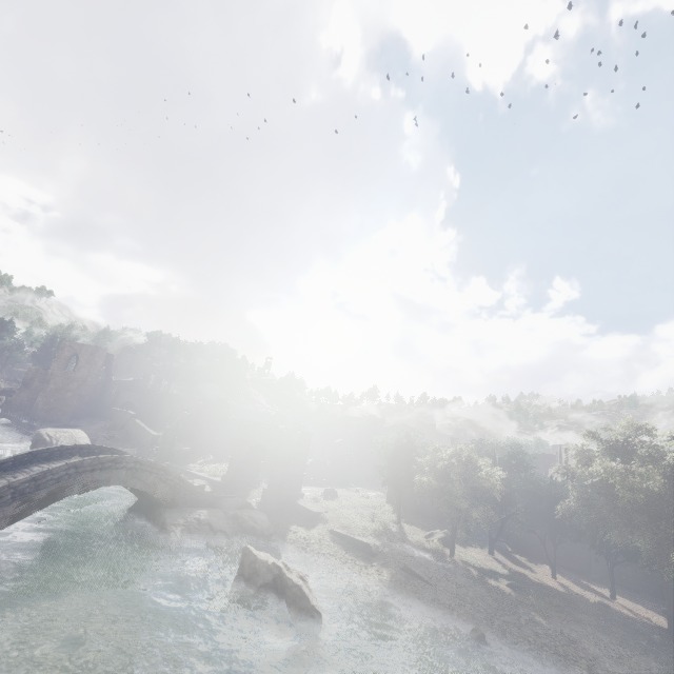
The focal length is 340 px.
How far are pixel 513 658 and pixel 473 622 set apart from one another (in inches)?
92.7

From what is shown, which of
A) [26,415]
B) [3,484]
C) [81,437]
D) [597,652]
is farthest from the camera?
[26,415]

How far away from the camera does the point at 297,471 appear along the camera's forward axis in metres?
30.8

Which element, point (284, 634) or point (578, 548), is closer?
point (284, 634)

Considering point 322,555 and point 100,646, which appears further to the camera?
point 322,555

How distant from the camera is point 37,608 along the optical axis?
13.0m

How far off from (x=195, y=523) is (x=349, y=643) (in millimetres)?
11638

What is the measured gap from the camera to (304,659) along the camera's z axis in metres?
13.4

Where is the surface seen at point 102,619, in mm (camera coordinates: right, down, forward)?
(-9229, 11137, 13273)

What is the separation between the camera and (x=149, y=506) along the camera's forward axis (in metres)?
22.6

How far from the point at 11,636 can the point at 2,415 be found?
49.1 metres

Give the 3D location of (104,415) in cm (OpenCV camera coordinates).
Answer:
(-3426, 1158, 4972)

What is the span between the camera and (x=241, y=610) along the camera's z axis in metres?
16.0

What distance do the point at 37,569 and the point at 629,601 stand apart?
38.5 metres

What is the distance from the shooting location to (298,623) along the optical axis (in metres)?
15.2

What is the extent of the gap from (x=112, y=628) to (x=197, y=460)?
28.1 metres

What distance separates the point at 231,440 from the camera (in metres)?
46.9

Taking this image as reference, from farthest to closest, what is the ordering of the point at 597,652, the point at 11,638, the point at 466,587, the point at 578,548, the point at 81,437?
1. the point at 81,437
2. the point at 578,548
3. the point at 466,587
4. the point at 597,652
5. the point at 11,638

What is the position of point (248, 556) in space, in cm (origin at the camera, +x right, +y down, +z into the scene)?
(-455, 1123, 1723)

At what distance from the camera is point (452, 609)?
19.1m

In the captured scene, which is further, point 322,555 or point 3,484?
point 322,555

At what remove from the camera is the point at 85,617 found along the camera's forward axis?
13.1 metres

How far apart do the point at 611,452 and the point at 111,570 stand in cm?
3237
